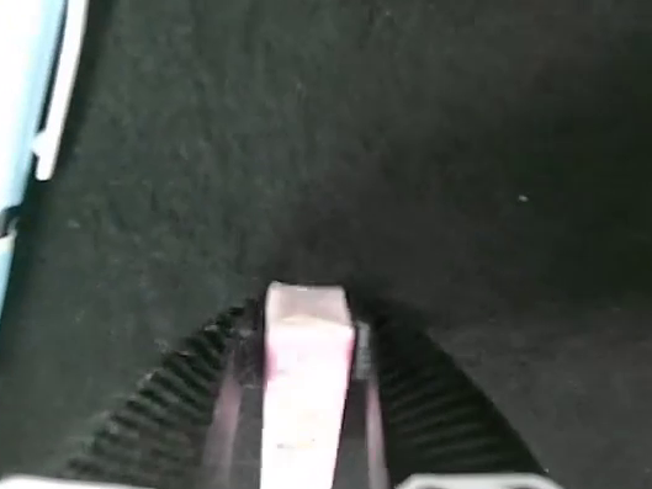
Relative to the camera, is the surface at (38, 444) farther off than the surface at (599, 356)?
A: No
B: Yes
B

Which is closer to where the photo was taken from, the small pinkish block seen at (306, 412) or the surface at (323, 24)?
A: the small pinkish block seen at (306, 412)
B: the surface at (323, 24)
B

How far into the scene is the surface at (311, 201), counting from the camera?
A: 7.5 centimeters
B: 10.9 centimeters
B

How far into the scene is the surface at (593, 35), counting from the camera?
A: 12.7 centimeters
B: 8.7 centimeters
C: 6.0 centimeters
B

For this image, determine the depth of the surface at (306, 359).
A: 11.8 centimeters
B: 36.6 centimeters
C: 25.1 centimeters
D: 17.2 centimeters
A

If I'm looking through this camera, how far away is the surface at (340, 97)?
A: 5.4 centimeters
B: 9.6 centimeters
C: 30.8 centimeters
D: 17.2 centimeters
B

